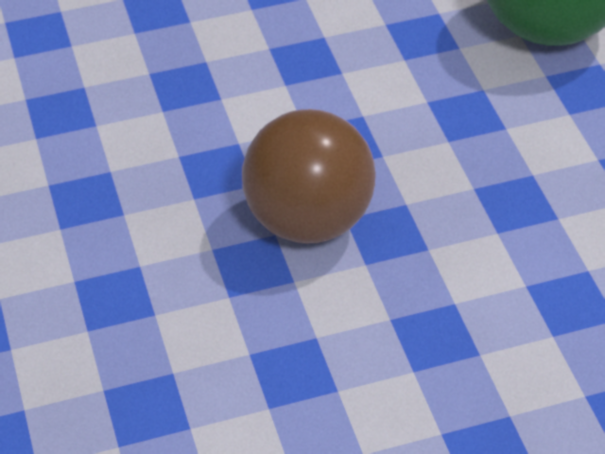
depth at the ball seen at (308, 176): 0.435 meters
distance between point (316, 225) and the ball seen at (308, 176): 0.016 meters
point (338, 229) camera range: 0.447 meters
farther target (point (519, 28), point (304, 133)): point (519, 28)
